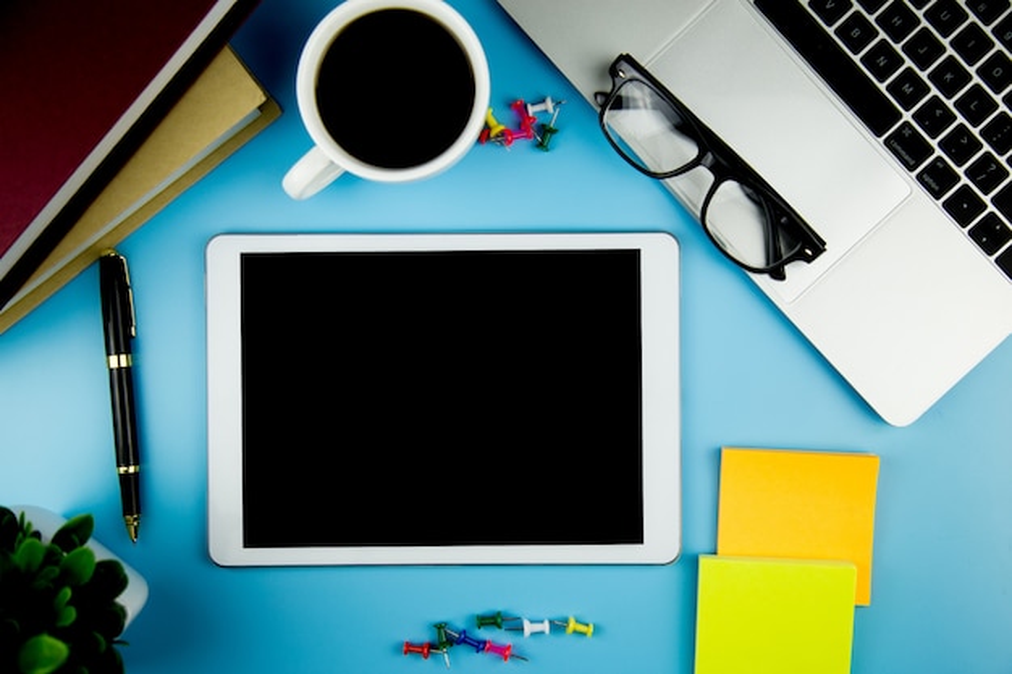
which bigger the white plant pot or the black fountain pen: The black fountain pen.
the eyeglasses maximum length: 5 inches.
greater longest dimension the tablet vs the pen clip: The tablet.
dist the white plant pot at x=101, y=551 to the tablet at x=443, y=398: 7 inches.
